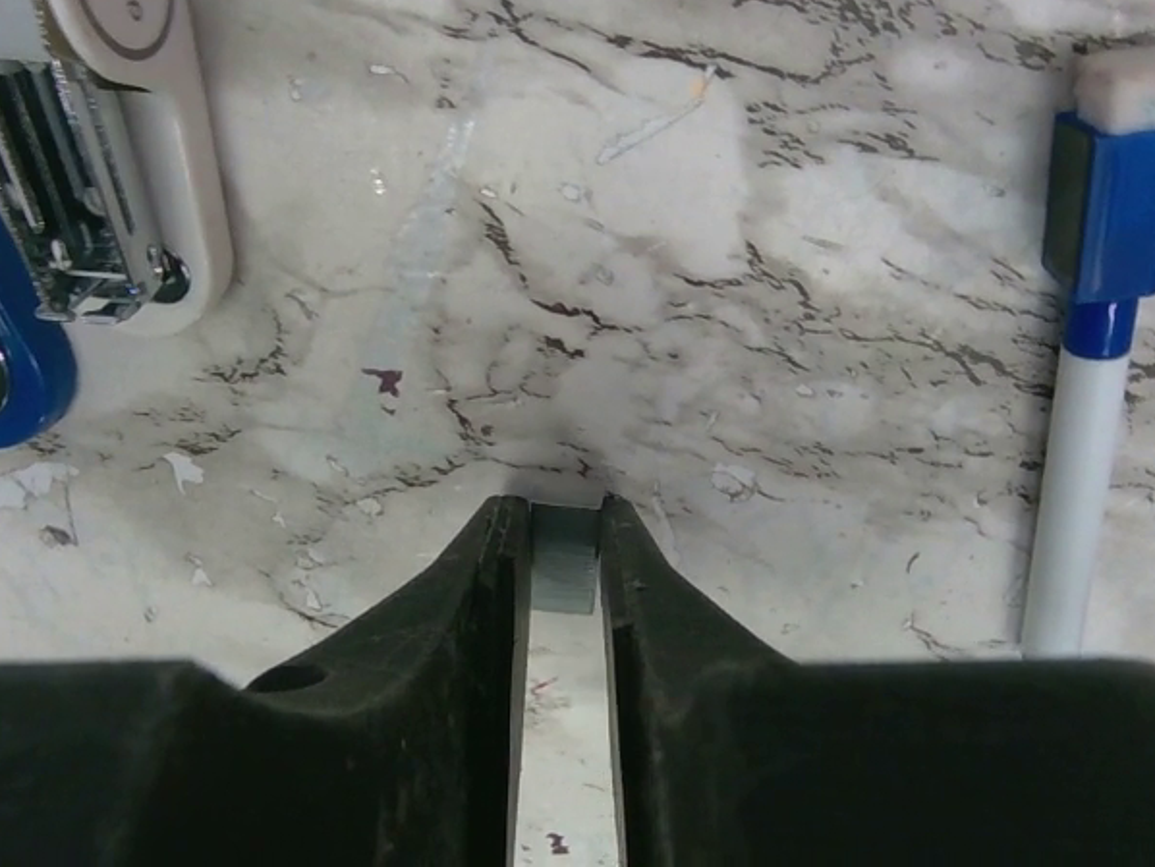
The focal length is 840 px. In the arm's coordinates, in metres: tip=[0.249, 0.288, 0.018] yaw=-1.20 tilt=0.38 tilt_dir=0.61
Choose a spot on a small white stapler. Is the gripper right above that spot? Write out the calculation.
Small white stapler: pixel (45, 22)
Spot straight below the gripper: (566, 502)
Offset right in the picture ≈ -0.053 m
Offset up in the picture ≈ 0.082 m
Picture right, in the arm's axes = (cos(yaw), sin(yaw)) = (cos(-1.20), sin(-1.20)) = (0.362, -0.932)
Picture up, in the arm's axes = (-sin(yaw), cos(yaw)) = (0.932, 0.362)
Move = offset right × picture right + offset up × picture up = -0.053 × (0.362, -0.932) + 0.082 × (0.932, 0.362) = (0.057, 0.079) m
Target = tip + move = (0.249, 0.288) + (0.057, 0.079) = (0.306, 0.367) m
Distance to move = √(0.057² + 0.079²) = 0.097 m
Lined up (within 0.02 m)? 0.097 ≥ 0.02, so no
